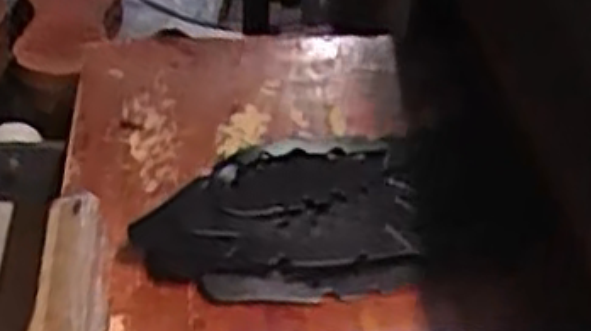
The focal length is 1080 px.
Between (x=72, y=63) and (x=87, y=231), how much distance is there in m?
0.340

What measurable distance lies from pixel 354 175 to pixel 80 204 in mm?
186

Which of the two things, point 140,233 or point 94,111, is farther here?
point 94,111

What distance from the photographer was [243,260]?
2.221ft

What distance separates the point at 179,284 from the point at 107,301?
0.056 metres

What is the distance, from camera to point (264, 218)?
0.697 m

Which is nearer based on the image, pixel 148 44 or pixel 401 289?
pixel 401 289

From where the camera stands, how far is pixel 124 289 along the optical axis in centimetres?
66.6

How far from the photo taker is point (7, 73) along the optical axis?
108.1cm

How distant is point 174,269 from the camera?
70.1cm

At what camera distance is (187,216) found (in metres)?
0.729

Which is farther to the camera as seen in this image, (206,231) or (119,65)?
(119,65)

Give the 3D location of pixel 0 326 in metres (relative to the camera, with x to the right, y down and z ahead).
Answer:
(-0.259, 0.142, 0.927)

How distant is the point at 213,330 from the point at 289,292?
5.4cm

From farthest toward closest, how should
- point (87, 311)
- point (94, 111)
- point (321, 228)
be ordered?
1. point (94, 111)
2. point (321, 228)
3. point (87, 311)

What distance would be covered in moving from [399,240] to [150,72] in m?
0.339

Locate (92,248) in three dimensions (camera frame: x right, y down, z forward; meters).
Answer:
(-0.130, 0.053, 0.680)

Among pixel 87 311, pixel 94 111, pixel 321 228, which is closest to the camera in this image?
pixel 87 311

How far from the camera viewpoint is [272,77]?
3.171ft

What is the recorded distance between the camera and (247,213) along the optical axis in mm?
705

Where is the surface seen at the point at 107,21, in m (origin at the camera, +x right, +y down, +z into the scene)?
(-0.205, -0.158, 1.172)

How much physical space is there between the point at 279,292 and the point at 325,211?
0.068 metres

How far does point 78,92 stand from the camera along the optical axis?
87.4cm
